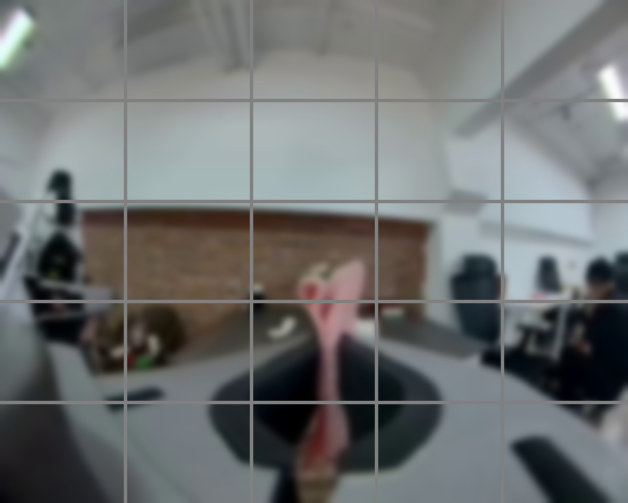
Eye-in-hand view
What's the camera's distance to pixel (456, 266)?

1.18 meters

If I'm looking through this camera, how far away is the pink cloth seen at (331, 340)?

0.10 meters

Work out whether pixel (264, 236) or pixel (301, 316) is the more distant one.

pixel (264, 236)

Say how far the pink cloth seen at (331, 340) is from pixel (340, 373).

0.02 meters

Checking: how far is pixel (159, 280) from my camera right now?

1.28 meters

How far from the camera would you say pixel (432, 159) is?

1.24 meters

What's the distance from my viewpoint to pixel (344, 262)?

1.35 meters

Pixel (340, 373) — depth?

0.10 meters

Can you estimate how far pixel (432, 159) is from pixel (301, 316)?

1.56 meters

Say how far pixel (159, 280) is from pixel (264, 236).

0.95 meters

